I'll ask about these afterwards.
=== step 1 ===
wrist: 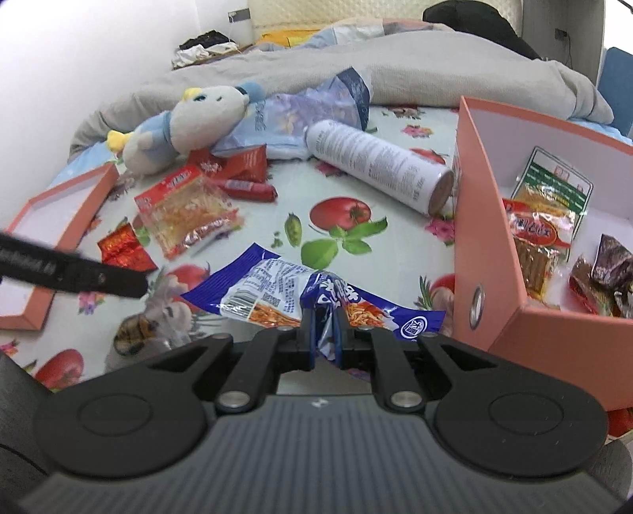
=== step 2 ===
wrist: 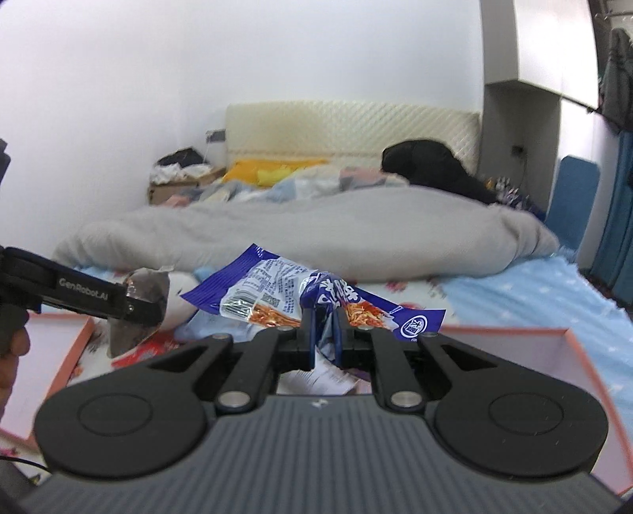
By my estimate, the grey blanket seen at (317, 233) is 774 millimeters from the camera.
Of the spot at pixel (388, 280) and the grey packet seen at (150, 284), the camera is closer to the grey packet seen at (150, 284).
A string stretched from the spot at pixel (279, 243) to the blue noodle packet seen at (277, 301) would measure 576 millimeters.
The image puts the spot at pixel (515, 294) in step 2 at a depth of 626 millimeters.
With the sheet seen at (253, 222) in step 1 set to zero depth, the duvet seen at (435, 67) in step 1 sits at 222 millimeters.
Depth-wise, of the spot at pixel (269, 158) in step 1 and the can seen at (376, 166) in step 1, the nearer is the can seen at (376, 166) in step 1.
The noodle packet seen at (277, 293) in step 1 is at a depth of 172 millimeters.
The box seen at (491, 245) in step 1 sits 136 millimeters from the camera.
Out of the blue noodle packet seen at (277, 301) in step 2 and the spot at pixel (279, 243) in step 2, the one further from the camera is the spot at pixel (279, 243) in step 2.
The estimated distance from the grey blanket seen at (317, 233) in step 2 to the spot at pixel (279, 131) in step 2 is 1387 millimeters.
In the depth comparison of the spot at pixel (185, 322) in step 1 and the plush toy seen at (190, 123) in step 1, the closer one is the spot at pixel (185, 322) in step 1.
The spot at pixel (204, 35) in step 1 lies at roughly 1600 millimeters from the camera.
